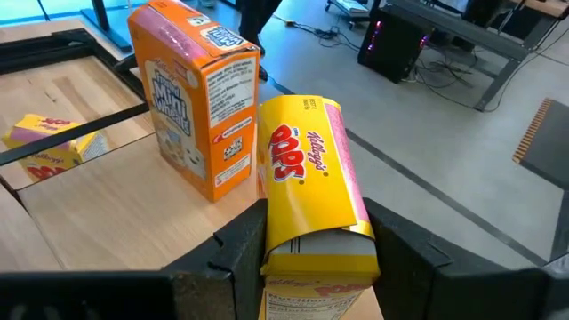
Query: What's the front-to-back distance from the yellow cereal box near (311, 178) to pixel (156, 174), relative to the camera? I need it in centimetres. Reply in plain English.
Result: That's about 14.9 centimetres.
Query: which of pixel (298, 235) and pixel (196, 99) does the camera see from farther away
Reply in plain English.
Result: Looks like pixel (196, 99).
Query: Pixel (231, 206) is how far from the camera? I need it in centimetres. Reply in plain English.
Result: Maybe 23.3 centimetres.
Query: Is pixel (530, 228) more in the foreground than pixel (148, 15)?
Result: no
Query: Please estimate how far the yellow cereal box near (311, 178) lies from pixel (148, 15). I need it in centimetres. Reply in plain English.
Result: Straight line: 14.6 centimetres.
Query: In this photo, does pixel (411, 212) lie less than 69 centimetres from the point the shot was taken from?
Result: no
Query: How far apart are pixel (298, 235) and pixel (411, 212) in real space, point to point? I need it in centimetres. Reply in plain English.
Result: The distance is about 167.9 centimetres.
